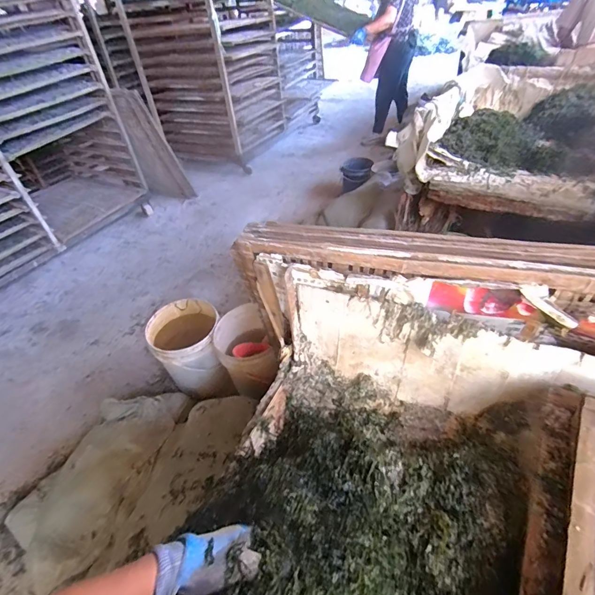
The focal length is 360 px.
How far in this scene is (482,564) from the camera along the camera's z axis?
1.721 feet

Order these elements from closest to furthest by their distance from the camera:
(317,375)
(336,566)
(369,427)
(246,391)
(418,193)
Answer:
(336,566) → (369,427) → (317,375) → (246,391) → (418,193)

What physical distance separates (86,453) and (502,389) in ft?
4.222

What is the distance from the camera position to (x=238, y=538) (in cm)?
44.9

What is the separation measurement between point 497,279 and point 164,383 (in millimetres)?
1558

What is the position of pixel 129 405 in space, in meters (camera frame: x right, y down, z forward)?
(-0.638, 0.409, 1.381)

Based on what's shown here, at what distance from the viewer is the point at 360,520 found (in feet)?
1.761

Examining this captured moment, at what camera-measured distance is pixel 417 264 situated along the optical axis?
0.663 m

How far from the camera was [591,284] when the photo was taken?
59.7 centimetres

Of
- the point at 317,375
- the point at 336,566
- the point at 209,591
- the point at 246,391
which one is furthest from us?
the point at 246,391

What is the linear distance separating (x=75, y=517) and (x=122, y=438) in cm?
24.9

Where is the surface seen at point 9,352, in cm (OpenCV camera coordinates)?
(-152.9, 29.3, 193.0)

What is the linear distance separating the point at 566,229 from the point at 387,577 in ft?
4.494

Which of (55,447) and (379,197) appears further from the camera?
(379,197)

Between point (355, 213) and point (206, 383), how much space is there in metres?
1.365

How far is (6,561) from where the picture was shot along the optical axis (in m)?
1.219

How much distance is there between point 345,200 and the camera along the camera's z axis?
7.640ft

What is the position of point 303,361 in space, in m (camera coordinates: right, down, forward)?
(0.015, 0.152, 0.863)

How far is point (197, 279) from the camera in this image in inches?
91.10

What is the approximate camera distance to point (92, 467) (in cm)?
119.8

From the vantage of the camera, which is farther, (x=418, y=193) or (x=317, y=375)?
(x=418, y=193)

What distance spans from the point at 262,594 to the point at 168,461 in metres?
0.800

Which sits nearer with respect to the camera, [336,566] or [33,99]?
[336,566]
